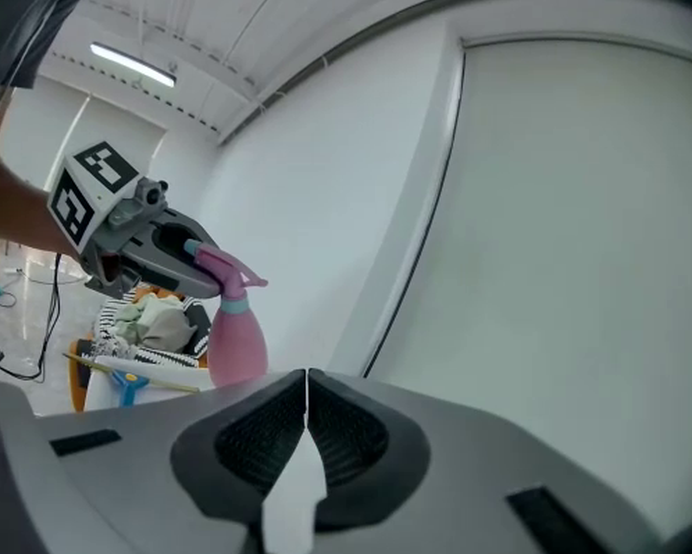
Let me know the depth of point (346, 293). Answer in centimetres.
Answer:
Around 55.6 centimetres
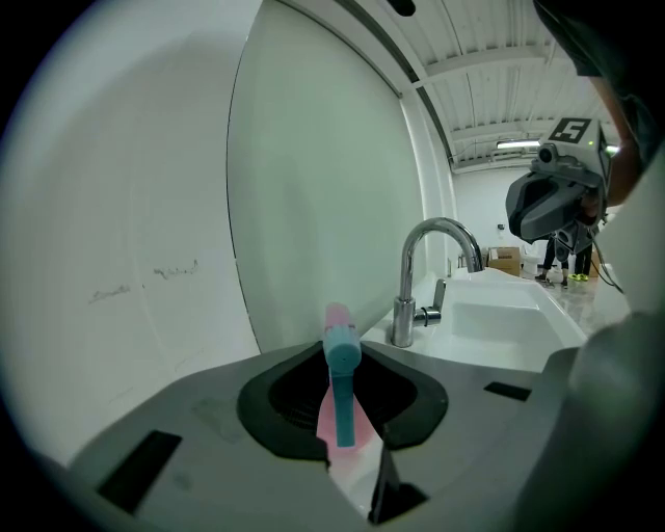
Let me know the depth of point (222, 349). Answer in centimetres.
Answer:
Around 26.2 centimetres
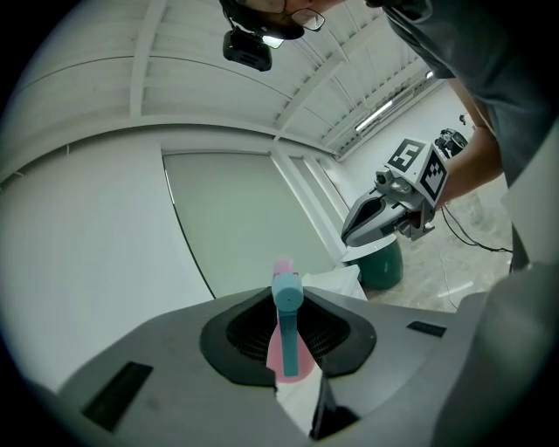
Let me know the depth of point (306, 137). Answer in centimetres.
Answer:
Around 264.6 centimetres
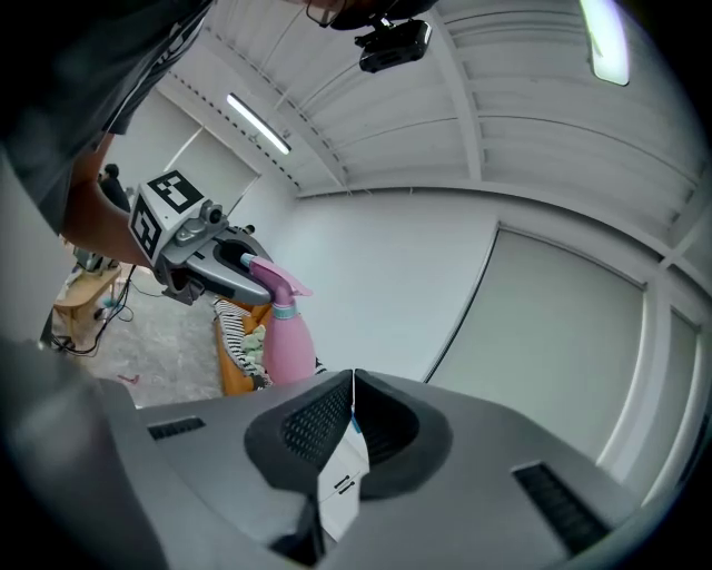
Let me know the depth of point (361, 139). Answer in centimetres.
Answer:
Around 160.8 centimetres
